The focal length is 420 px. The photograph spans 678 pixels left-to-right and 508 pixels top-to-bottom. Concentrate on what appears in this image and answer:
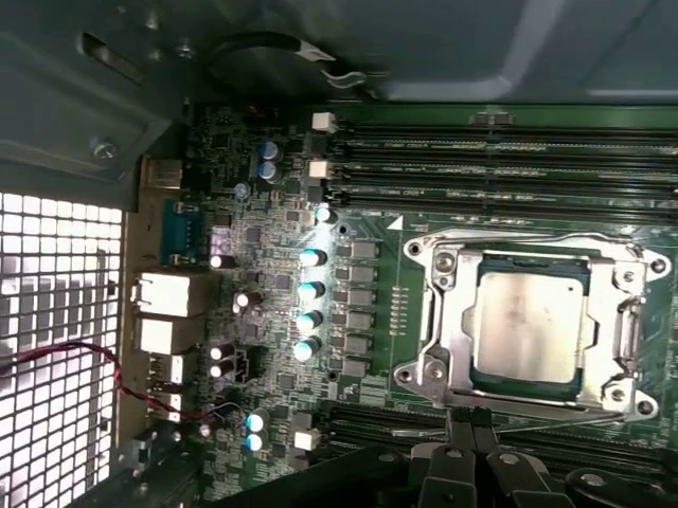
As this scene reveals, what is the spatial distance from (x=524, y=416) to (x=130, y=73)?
0.630ft

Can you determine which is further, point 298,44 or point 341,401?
point 341,401

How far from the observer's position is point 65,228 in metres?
0.144

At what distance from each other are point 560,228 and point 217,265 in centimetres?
14.6

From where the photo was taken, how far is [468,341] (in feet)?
0.559

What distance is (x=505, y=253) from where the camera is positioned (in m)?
0.169

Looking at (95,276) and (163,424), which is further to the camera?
(163,424)

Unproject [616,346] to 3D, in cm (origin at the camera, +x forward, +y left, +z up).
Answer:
(16.0, -10.7, -3.3)

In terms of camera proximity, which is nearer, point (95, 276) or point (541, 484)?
point (541, 484)

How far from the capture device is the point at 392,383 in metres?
0.184

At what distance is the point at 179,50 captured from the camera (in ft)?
0.470

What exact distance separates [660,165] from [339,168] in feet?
0.407

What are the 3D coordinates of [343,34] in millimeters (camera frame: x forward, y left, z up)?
(138, -2, 76)

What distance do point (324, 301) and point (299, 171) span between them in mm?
60

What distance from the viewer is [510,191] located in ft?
0.563

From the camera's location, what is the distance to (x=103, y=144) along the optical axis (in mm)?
133

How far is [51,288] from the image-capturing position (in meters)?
0.140
